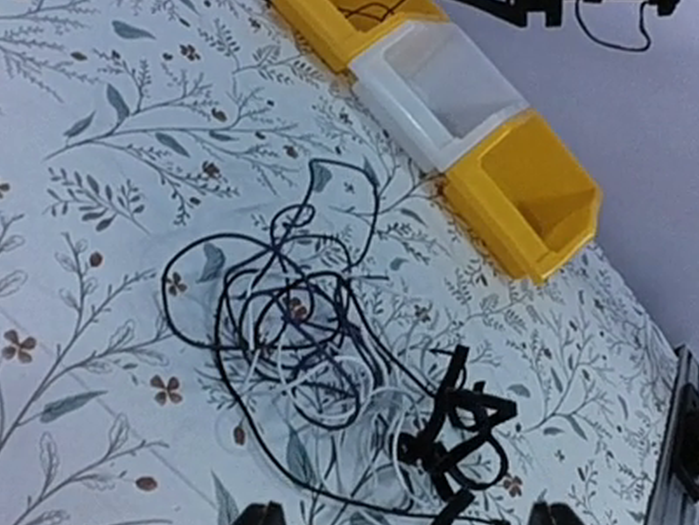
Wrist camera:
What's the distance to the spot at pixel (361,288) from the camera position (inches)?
14.0
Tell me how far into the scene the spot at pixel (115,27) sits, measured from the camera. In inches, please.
13.5
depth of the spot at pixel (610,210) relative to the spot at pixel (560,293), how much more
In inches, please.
8.3
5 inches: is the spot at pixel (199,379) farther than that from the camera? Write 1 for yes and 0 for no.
1
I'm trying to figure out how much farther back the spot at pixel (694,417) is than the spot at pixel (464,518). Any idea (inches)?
10.2
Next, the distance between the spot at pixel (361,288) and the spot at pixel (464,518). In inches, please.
5.8
